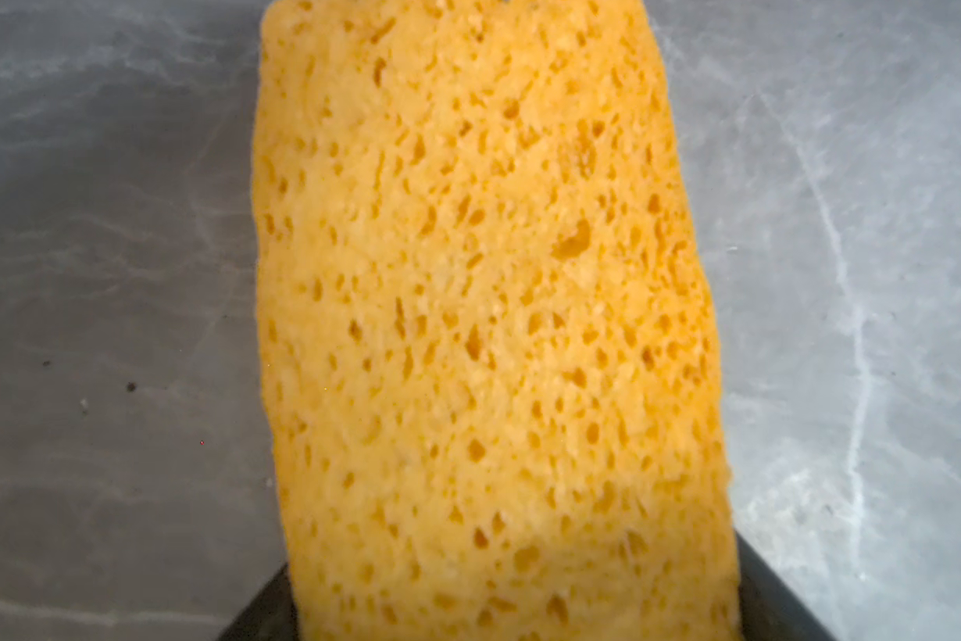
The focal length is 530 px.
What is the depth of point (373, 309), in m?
0.075
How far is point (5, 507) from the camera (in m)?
0.105
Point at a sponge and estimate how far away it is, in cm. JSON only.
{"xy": [488, 315], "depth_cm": 7.4}
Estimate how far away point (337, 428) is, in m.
0.072
